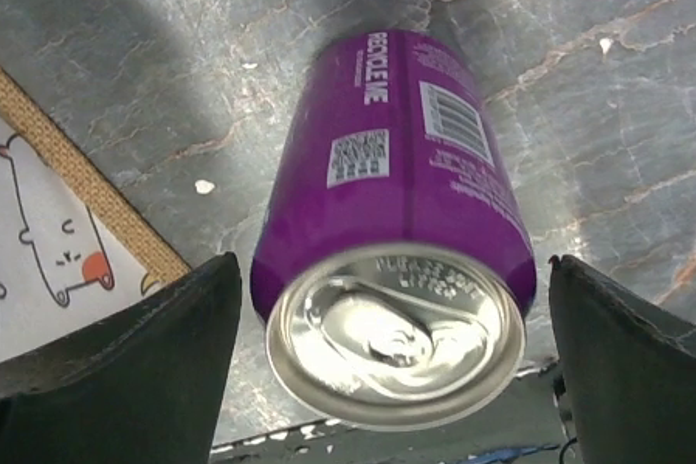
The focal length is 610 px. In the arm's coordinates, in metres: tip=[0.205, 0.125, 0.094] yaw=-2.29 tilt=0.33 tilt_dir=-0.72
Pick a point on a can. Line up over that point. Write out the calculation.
Can: pixel (392, 275)
Where the gripper would land: (393, 276)
Gap right in the picture ≈ 0.001 m
Gap up in the picture ≈ 0.021 m
Picture right, in the arm's axes = (cos(yaw), sin(yaw)) = (cos(-2.29), sin(-2.29)) = (-0.659, -0.752)
Picture up, in the arm's axes = (-sin(yaw), cos(yaw)) = (0.752, -0.659)
Move = gap right × picture right + gap up × picture up = 0.001 × (-0.659, -0.752) + 0.021 × (0.752, -0.659) = (0.015, -0.015) m
Goal = tip + move = (0.205, 0.125) + (0.015, -0.015) = (0.220, 0.110) m
Distance to move = √(0.015² + (-0.015)²) = 0.021 m
Already lined up (within 0.02 m)? 0.021 ≥ 0.02, so no
